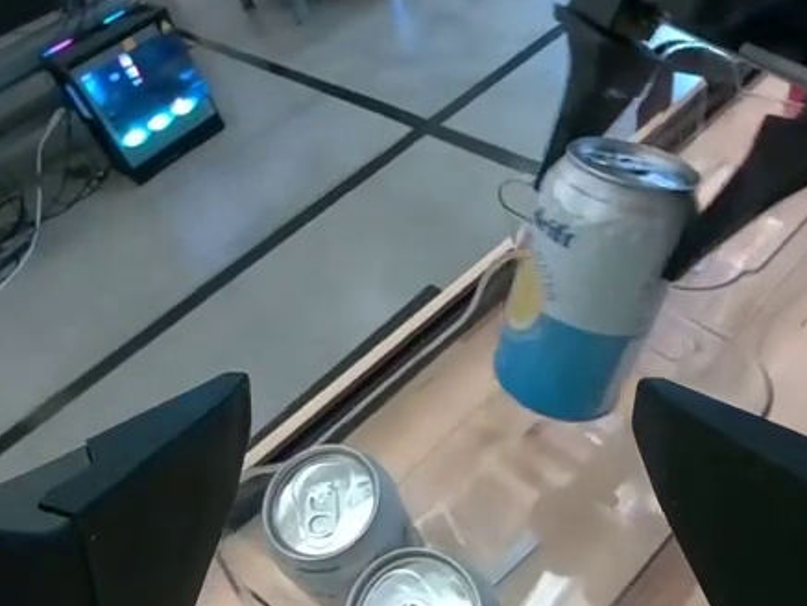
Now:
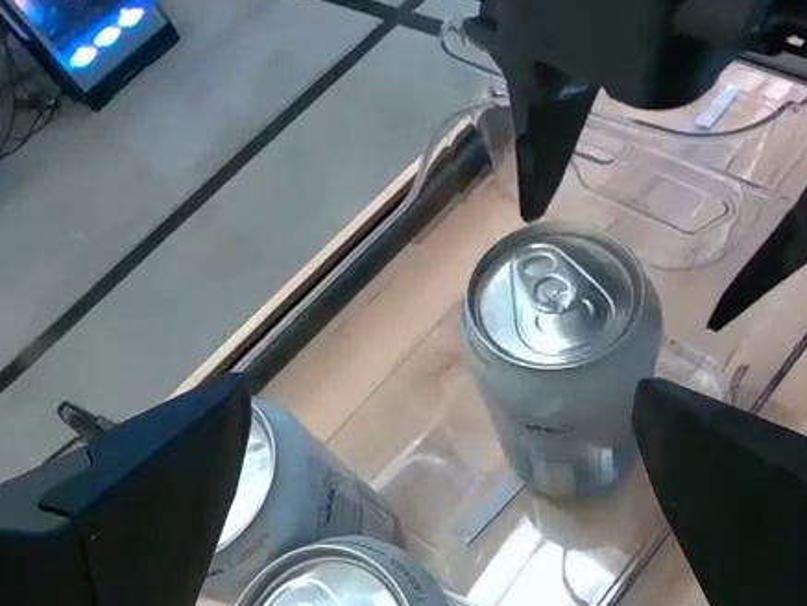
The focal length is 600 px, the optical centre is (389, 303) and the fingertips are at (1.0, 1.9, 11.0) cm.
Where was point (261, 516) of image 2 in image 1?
[369, 529]
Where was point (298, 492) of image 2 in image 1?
[393, 516]
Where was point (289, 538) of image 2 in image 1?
[384, 547]
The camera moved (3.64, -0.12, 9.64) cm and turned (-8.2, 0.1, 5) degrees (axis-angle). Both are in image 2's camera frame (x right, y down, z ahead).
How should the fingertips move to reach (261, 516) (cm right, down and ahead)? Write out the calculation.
In image 1: (369, 529)
Lens distortion: small
Corrected for the turn = (369, 529) rotated by (8.2, -0.1, -5) degrees = (384, 436)
Shift in x = 384 - 261 = 123 px
Pixels from centre = 384 - 389 = -5 px
Depth = (focal length * move right - pixels from centre * move ahead) / shift = (600 * 3.64 - (-5) * 9.64) / 123 = (2184 - (-48.2)) / 123 = 2232.2 / 123 = 18.1 cm
Right of the camera = (x - centre x) * depth / focal length = (261 - 389) * 18.1 / 600 = -3.9 cm
Down from the camera = (y - centre y) * depth / focal length = (516 - 303) * 18.1 / 600 = 6.4 cm
From the fingertips = (right, down, depth) - fingertips = (-3.9, 6.4, 18.1) - (1.0, 1.9, 11.0) = (-4.9, 4.5, 7.1) cm
Between the fingers? no
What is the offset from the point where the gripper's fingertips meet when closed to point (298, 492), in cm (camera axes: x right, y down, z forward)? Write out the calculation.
In image 1: (393, 516)
Lens distortion: small
Corrected for the turn = (393, 516) rotated by (8.2, -0.1, -5) degrees = (406, 422)
Shift in x = 406 - 298 = 108 px
Pixels from centre = 406 - 389 = 17 px
Depth = (focal length * move right - pixels from centre * move ahead) / shift = (600 * 3.64 - 17 * 9.64) / 108 = (2184 - 163.88) / 108 = 2020.12 / 108 = 18.7 cm
Right of the camera = (x - centre x) * depth / focal length = (298 - 389) * 18.7 / 600 = -2.8 cm
Down from the camera = (y - centre y) * depth / focal length = (492 - 303) * 18.7 / 600 = 5.9 cm
From the fingertips = (right, down, depth) - fingertips = (-2.8, 5.9, 18.7) - (1.0, 1.9, 11.0) = (-3.8, 4.0, 7.7) cm
Between the fingers? no
